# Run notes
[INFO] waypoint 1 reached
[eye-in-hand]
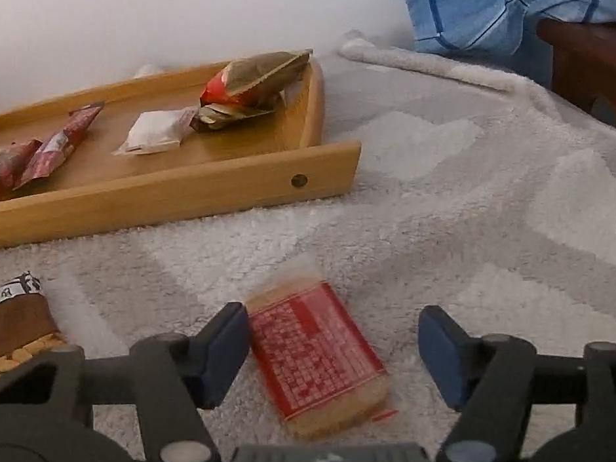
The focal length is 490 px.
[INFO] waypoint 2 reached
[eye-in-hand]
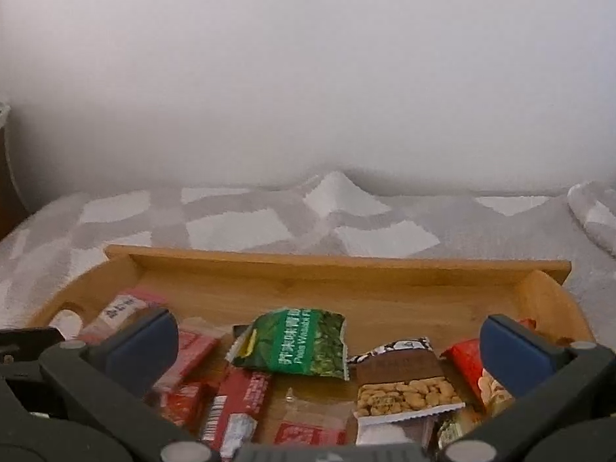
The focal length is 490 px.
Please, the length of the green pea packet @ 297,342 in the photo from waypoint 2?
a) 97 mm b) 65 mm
b

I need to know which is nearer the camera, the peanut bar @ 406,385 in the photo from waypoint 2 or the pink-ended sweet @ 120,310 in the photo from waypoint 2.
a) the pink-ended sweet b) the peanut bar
b

